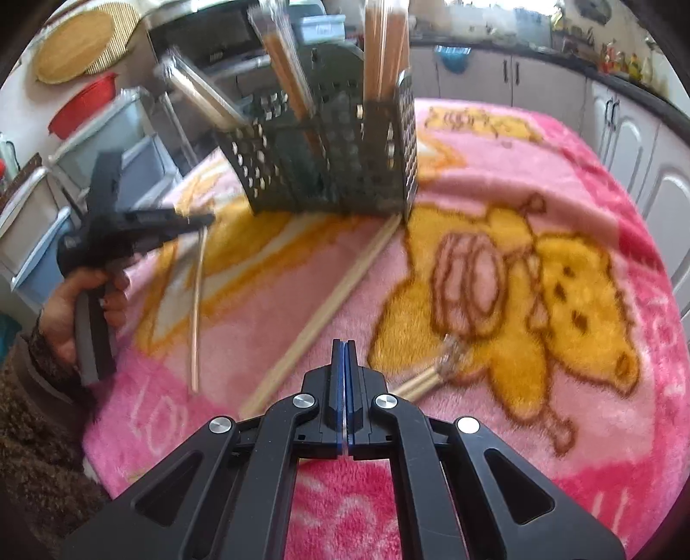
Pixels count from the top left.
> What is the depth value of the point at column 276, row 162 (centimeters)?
Estimated at 21.4 centimeters.
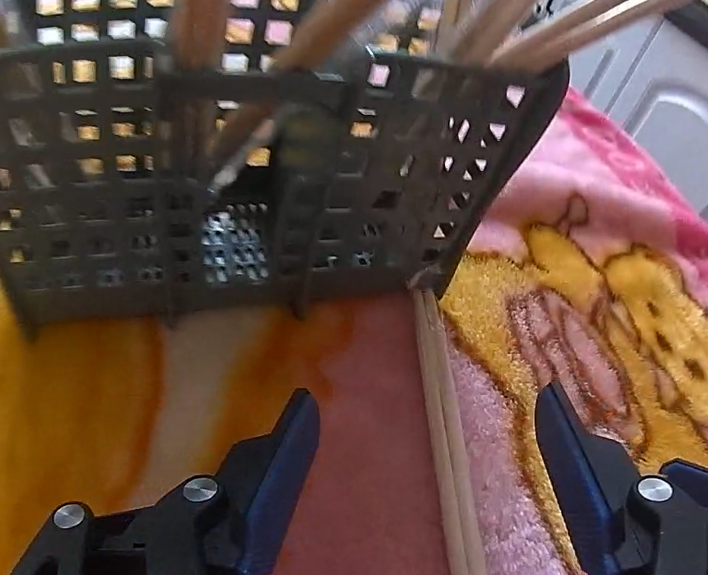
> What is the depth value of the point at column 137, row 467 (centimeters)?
Estimated at 12.7 centimeters.
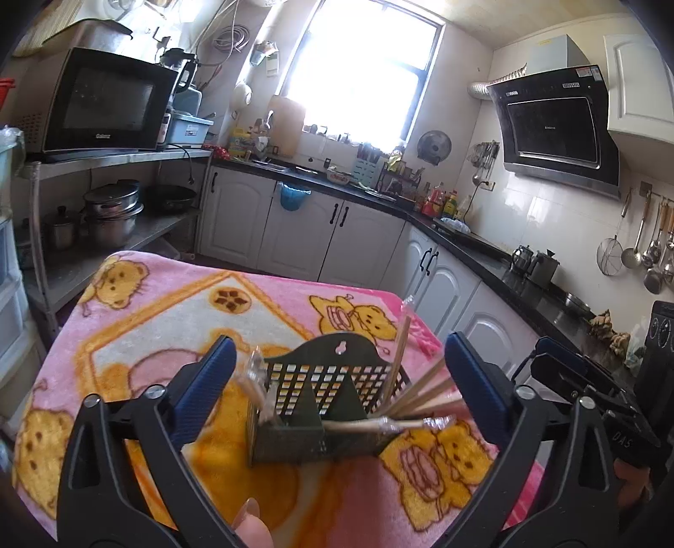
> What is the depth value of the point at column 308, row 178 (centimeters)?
Estimated at 151.1 centimeters.
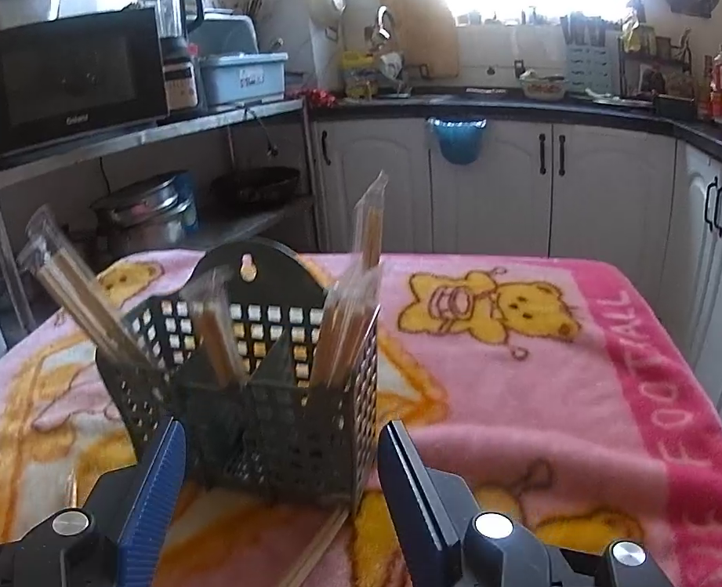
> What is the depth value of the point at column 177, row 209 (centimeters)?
Estimated at 110.5 centimeters.
